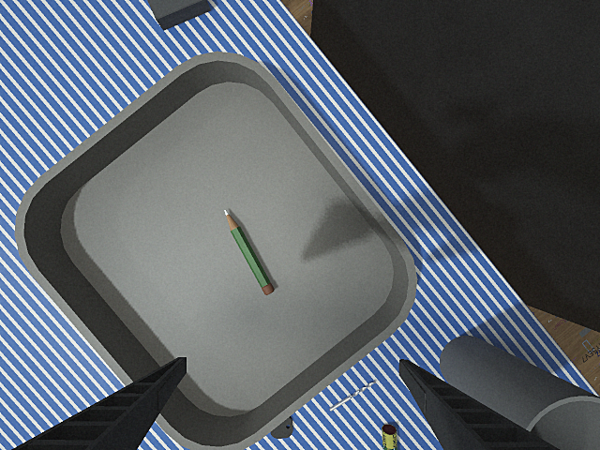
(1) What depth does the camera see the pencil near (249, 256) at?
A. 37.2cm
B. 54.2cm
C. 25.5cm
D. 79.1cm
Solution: C. 25.5cm
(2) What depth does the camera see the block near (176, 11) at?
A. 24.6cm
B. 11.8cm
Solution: A. 24.6cm
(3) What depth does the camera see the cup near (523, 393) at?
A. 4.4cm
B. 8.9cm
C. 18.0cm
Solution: C. 18.0cm
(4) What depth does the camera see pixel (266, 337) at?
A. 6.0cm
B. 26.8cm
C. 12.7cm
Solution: B. 26.8cm
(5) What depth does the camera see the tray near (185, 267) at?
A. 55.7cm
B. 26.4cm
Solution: B. 26.4cm
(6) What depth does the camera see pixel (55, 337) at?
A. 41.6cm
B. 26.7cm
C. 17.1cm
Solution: B. 26.7cm
